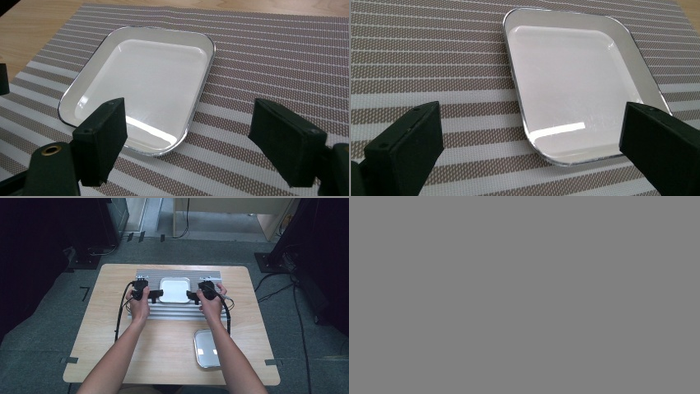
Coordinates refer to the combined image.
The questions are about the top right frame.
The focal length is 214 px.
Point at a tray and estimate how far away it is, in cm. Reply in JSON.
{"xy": [579, 80], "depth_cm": 21.1}
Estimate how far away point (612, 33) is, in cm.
24.8
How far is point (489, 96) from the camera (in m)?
0.176
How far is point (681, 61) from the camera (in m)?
0.276
